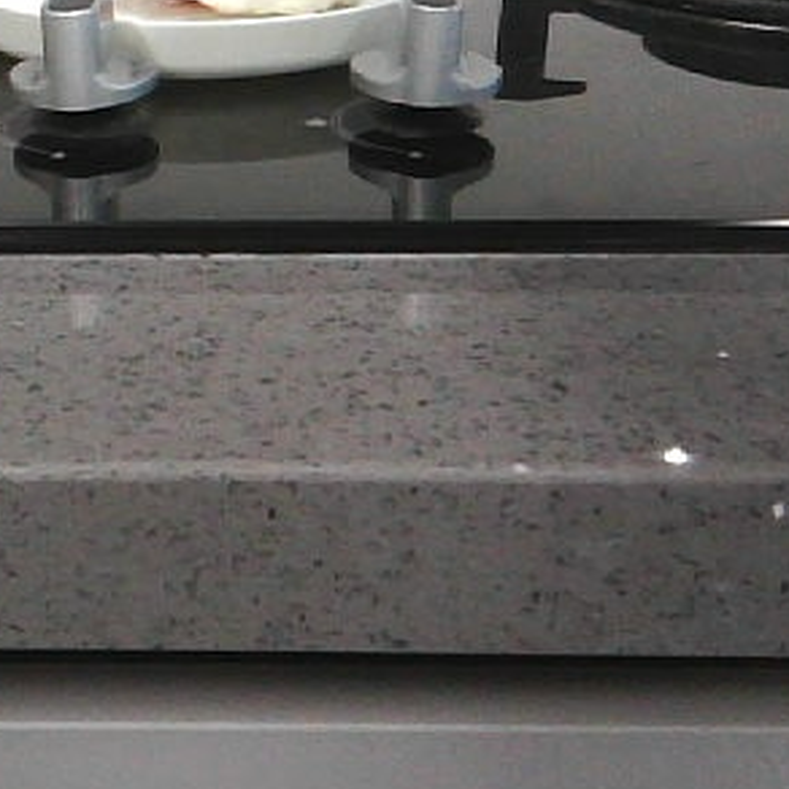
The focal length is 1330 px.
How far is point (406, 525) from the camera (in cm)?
23.4
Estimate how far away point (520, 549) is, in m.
0.236
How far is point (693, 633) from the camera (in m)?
0.242
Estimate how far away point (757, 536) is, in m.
0.234
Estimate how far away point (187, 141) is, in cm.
40.0
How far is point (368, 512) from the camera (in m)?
0.234
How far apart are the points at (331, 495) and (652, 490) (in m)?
0.056
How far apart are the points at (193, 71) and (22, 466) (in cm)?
18.8
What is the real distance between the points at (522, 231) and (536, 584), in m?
0.096
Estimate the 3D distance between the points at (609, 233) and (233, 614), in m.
0.131
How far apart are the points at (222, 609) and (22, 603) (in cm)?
3.6
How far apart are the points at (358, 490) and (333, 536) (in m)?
0.010
